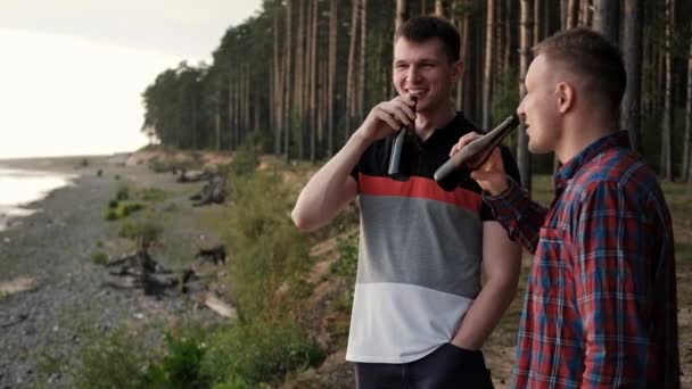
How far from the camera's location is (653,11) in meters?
31.5

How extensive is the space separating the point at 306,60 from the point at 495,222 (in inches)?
1544

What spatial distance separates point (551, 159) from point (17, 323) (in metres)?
17.9

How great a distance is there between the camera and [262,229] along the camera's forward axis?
16.7 m

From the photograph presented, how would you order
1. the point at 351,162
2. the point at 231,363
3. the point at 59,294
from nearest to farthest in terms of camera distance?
the point at 351,162, the point at 231,363, the point at 59,294

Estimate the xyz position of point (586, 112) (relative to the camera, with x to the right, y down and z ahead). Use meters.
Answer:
(0.60, -0.21, 1.98)

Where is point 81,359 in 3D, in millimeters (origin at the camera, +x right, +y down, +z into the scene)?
(-3540, 2215, 10641)

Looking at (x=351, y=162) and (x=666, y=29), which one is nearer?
(x=351, y=162)

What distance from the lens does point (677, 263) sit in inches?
402

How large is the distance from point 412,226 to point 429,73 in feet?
1.74

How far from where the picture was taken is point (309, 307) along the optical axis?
971cm

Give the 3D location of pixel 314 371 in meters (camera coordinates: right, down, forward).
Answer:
(-0.27, 1.55, 6.98)

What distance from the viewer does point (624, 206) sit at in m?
1.76

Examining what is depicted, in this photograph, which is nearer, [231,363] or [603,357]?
[603,357]

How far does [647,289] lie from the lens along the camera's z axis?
174 centimetres

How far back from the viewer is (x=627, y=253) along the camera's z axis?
1736 mm

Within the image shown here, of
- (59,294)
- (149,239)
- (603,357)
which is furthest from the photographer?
(149,239)

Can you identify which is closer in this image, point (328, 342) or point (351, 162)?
point (351, 162)

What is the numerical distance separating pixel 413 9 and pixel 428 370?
1138 inches

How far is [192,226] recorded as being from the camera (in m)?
25.5

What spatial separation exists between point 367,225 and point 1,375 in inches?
383

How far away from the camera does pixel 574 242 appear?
72.7 inches

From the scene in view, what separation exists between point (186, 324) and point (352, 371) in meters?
6.06
